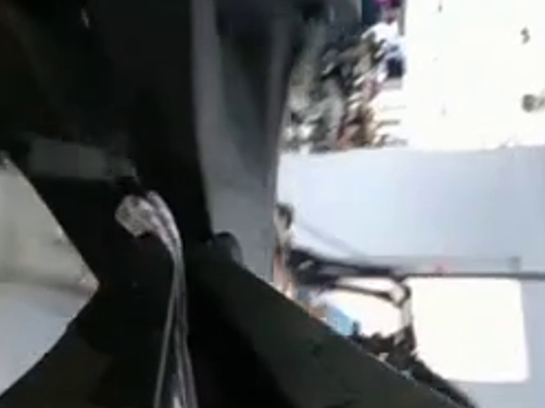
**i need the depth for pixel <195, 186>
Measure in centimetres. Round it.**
Approximately 11 centimetres.

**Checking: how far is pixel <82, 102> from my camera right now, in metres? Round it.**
Approximately 0.12 metres.

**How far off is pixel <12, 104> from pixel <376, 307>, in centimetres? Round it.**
Approximately 293 centimetres.

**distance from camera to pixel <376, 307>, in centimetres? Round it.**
Approximately 299 centimetres.

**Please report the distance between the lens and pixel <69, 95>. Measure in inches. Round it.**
Approximately 5 inches.

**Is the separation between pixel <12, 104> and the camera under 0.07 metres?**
No.

